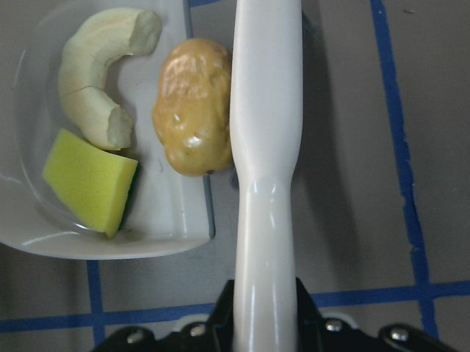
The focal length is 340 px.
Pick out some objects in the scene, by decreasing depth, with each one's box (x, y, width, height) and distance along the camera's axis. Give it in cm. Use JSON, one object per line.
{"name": "white plastic bowl", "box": [0, 0, 214, 260], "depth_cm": 25.7}
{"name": "peeled banana", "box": [58, 7, 104, 143], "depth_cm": 25.4}
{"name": "yellow sponge", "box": [43, 129, 94, 109], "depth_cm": 24.9}
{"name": "brown potato", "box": [153, 38, 79, 138], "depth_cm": 20.8}

